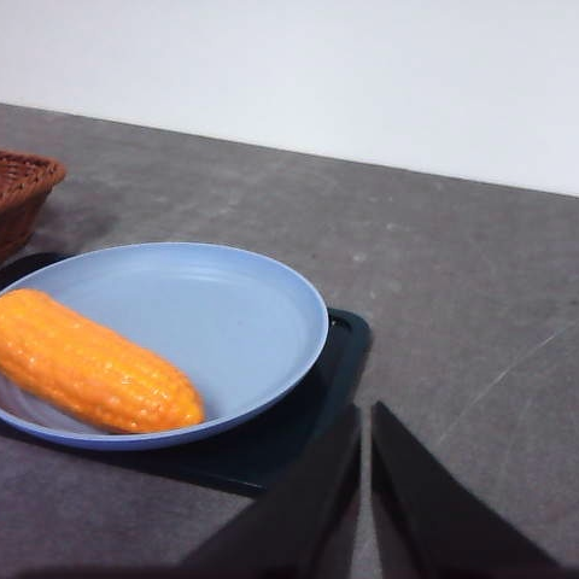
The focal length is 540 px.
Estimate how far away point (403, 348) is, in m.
0.376
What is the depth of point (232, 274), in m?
0.398
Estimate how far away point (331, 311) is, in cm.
39.2
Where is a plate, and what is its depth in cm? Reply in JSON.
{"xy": [246, 314], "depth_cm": 37.2}
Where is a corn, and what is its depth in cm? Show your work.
Position in the image: (83, 363)
Edge pixels: (66, 412), (111, 329)
Apparent size = √((111 - 66)² + (412 - 329)²) = 94 px
True size ≈ 4.5 cm
Distance from the camera = focal length × true size / apparent size = 540 × 4.5 / 94 = 25.9 cm
